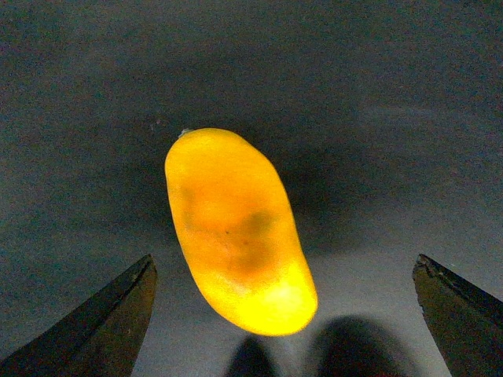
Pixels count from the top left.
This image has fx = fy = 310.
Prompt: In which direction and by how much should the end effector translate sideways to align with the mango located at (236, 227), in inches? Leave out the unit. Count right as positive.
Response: -0.6

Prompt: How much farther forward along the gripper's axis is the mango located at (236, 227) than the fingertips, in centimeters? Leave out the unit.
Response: 4.5

